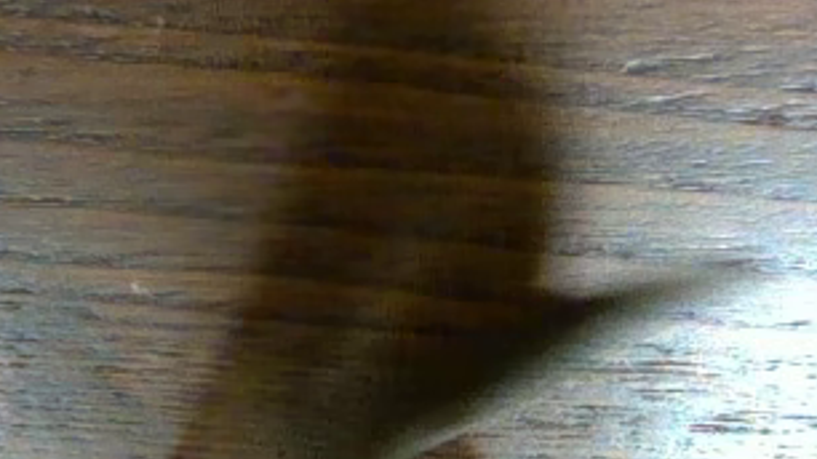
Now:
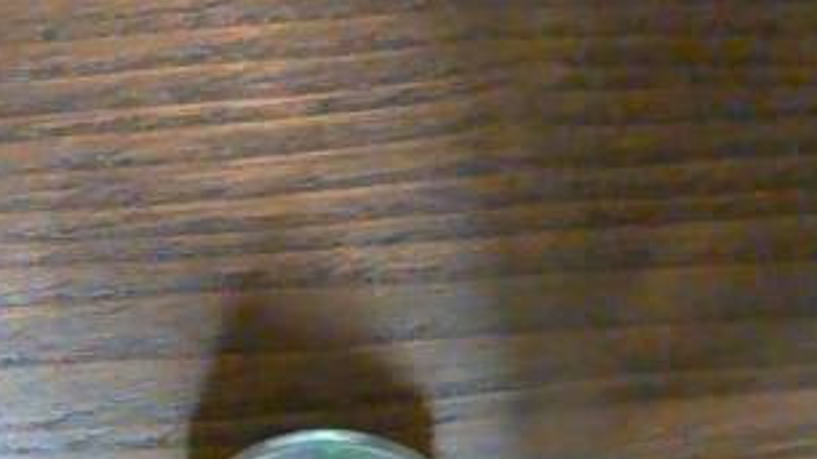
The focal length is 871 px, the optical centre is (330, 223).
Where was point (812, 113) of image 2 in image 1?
out of view
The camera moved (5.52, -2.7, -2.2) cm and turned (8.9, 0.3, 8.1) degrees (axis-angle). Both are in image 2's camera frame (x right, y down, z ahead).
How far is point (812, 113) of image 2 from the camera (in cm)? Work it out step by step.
Match in image 1: out of view, so can't triangulate
Estimated depth ~ 8.9 cm
